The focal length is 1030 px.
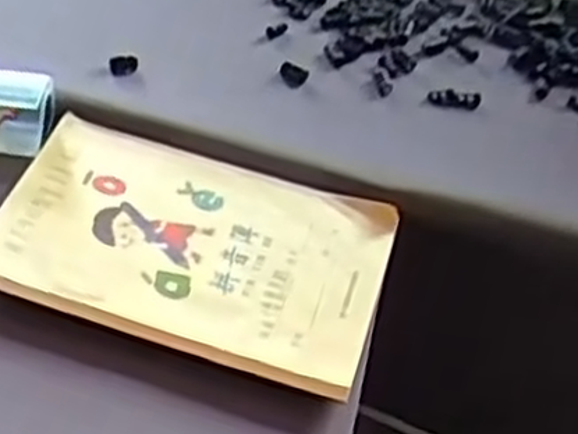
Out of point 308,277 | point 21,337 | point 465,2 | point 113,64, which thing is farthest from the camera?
point 465,2

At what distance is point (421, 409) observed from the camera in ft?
2.46

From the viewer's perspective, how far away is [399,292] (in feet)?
2.10

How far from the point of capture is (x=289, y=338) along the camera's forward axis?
1.737ft

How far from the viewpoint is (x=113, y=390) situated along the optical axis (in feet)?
1.63

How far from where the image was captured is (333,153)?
64.4 cm

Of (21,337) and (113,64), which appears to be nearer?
(21,337)

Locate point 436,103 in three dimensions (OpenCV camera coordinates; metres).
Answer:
(0.095, -0.074, 0.690)

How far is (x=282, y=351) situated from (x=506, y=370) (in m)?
0.23

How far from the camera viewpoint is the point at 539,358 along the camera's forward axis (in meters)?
0.68

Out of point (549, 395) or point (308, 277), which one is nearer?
point (308, 277)

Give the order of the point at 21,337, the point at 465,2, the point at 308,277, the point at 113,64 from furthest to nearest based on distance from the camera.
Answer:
the point at 465,2
the point at 113,64
the point at 308,277
the point at 21,337

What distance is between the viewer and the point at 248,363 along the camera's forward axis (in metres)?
0.51

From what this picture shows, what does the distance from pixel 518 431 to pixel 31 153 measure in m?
0.40

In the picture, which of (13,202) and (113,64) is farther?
(113,64)

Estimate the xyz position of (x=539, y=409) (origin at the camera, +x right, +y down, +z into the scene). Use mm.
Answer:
(172, 134, 732)

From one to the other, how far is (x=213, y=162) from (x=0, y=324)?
6.64 inches

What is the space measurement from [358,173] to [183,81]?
12.9cm

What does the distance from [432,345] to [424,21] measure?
233 millimetres

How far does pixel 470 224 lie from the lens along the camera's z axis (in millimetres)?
616

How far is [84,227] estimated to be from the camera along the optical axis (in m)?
0.56

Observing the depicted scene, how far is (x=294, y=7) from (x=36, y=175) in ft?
0.85

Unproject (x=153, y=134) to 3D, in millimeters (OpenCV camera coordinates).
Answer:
(-82, -50, 623)
